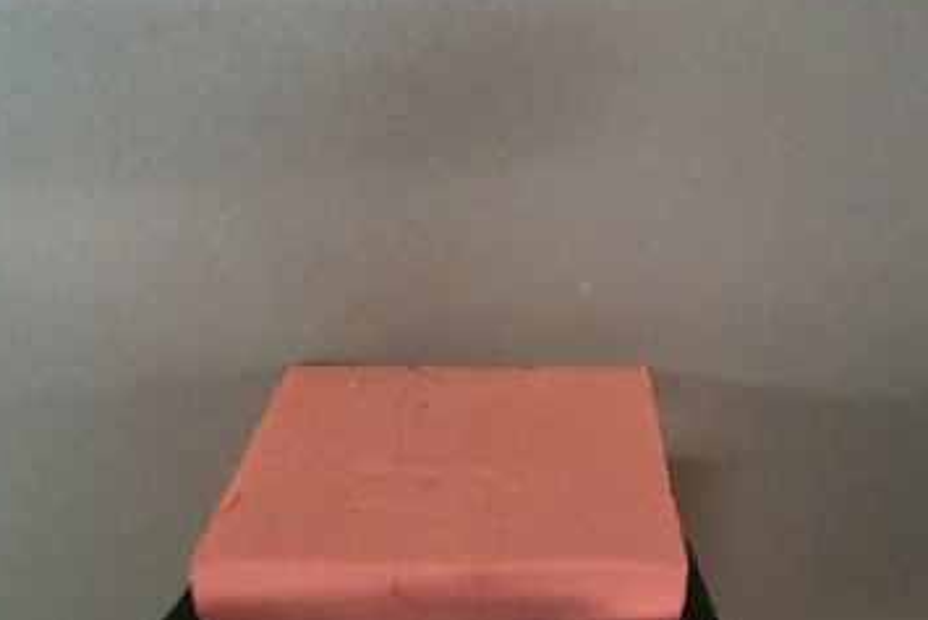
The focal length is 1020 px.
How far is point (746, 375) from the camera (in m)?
0.174
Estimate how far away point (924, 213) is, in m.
0.163
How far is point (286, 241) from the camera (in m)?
0.170
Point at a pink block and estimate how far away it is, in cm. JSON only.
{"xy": [440, 566], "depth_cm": 12.1}
